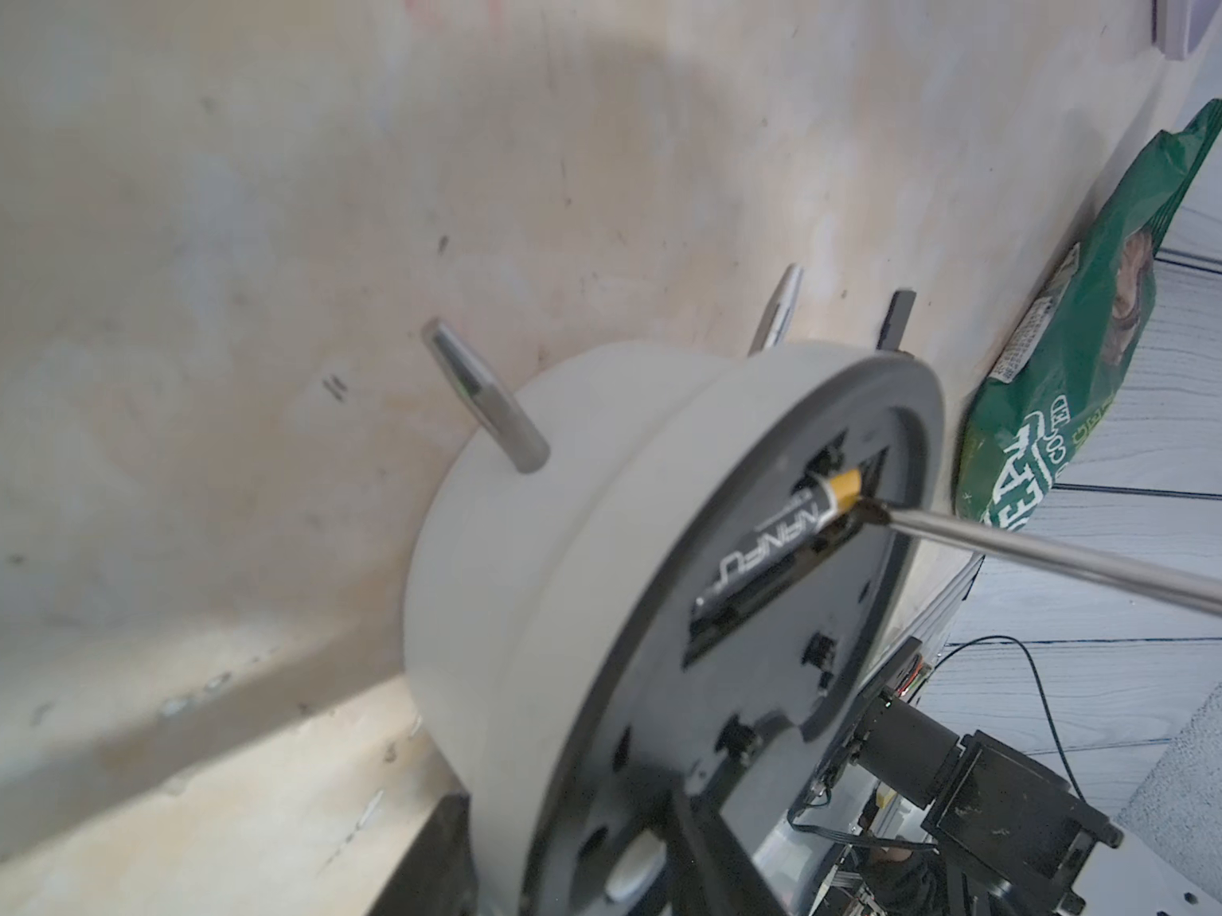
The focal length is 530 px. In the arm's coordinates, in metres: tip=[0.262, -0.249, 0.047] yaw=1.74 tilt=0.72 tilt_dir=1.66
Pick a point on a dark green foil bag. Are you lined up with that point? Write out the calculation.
Dark green foil bag: at (1051, 386)
Going straight down, the gripper lands at: (452, 684)
Offset right in the picture: about 0.371 m
Offset up in the picture: about -0.008 m, ignoring height (the point only appears above the landing spot because of the viewpoint)
Picture right, in the arm's axes = (cos(yaw), sin(yaw)) = (cos(1.74), sin(1.74)) = (-0.168, 0.986)
Picture up, in the arm's axes = (-sin(yaw), cos(yaw)) = (-0.986, -0.168)
Move = offset right * picture right + offset up * picture up = 0.371 * (-0.168, 0.986) + (-0.008) * (-0.986, -0.168) = (-0.054, 0.367) m
New position = tip + move = (0.262, -0.249) + (-0.054, 0.367) = (0.208, 0.118) m
Distance to move = sqrt((-0.054)^2 + 0.367^2) = 0.371 m
Lined up (within 0.02 m)? 0.371 >= 0.02, so no
